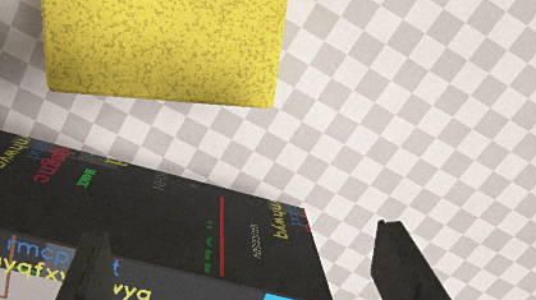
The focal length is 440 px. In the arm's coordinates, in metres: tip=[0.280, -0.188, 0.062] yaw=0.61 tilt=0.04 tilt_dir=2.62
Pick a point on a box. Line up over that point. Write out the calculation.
Box: pixel (22, 235)
Going straight down, the gripper lands at: (234, 123)
Offset right in the picture ≈ -0.079 m
Offset up in the picture ≈ -0.013 m
Picture right, in the arm's axes = (cos(yaw), sin(yaw)) = (cos(0.61), sin(0.61)) = (0.820, 0.573)
Picture up, in the arm's axes = (-sin(yaw), cos(yaw)) = (-0.573, 0.820)
Move = offset right × picture right + offset up × picture up = -0.079 × (0.820, 0.573) + (-0.013) × (-0.573, 0.820) = (-0.057, -0.056) m
New position = tip + move = (0.280, -0.188) + (-0.057, -0.056) = (0.223, -0.244) m
Length of the move = √((-0.057)² + (-0.056)²) = 0.080 m
Lined up before the move (within 0.02 m)? 0.080 ≥ 0.02, so no
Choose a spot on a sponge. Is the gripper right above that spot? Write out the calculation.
Sponge: pixel (161, 19)
Going straight down, the gripper lands at: (234, 123)
Offset right in the picture ≈ -0.027 m
Offset up in the picture ≈ 0.057 m
Picture right, in the arm's axes = (cos(yaw), sin(yaw)) = (cos(0.61), sin(0.61)) = (0.820, 0.573)
Picture up, in the arm's axes = (-sin(yaw), cos(yaw)) = (-0.573, 0.820)
Move = offset right × picture right + offset up × picture up = -0.027 × (0.820, 0.573) + 0.057 × (-0.573, 0.820) = (-0.055, 0.031) m
New position = tip + move = (0.280, -0.188) + (-0.055, 0.031) = (0.225, -0.157) m
Length of the move = √((-0.055)² + 0.031²) = 0.063 m
Lined up (within 0.02 m)? 0.063 ≥ 0.02, so no
